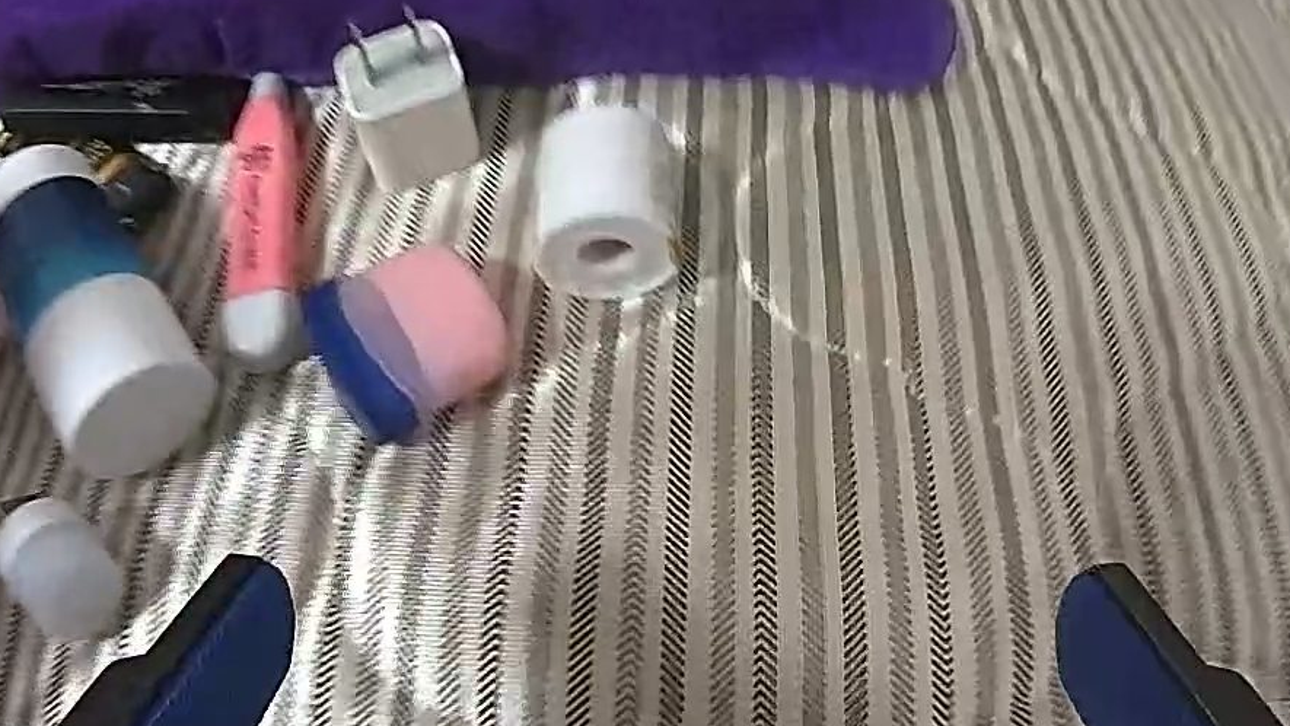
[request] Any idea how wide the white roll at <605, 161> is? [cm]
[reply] 2.7 cm
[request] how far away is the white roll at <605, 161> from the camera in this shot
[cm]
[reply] 17.5 cm
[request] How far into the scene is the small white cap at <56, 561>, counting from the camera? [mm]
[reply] 136 mm
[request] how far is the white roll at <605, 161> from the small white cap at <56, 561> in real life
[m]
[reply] 0.135 m
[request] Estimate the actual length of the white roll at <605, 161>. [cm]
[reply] 4.0 cm
